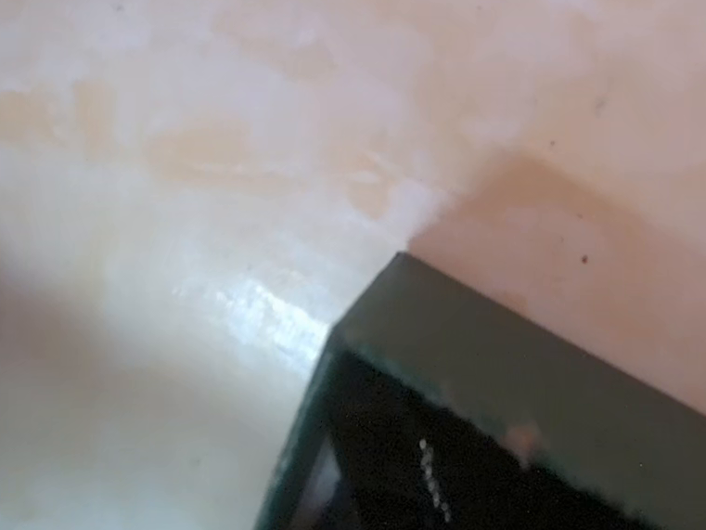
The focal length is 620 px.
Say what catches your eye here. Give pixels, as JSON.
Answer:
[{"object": "jewelry box", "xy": [645, 448]}]

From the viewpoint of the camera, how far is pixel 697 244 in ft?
0.278

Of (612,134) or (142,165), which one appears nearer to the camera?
(612,134)

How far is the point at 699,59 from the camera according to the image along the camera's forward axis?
0.257 ft

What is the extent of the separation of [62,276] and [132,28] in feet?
0.135

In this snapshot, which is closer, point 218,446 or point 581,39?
point 581,39

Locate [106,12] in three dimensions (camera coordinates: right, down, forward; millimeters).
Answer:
(-38, -38, 104)

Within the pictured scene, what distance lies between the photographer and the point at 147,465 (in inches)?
4.84

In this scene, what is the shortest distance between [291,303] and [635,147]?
59mm

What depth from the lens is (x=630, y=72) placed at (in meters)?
0.082

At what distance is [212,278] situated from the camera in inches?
4.33

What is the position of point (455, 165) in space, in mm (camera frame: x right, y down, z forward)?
(16, -14, 93)

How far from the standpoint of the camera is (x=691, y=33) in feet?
0.255

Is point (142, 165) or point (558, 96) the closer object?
point (558, 96)

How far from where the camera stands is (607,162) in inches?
3.38

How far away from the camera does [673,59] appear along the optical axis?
7.9 centimetres

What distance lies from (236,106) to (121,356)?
0.150 feet
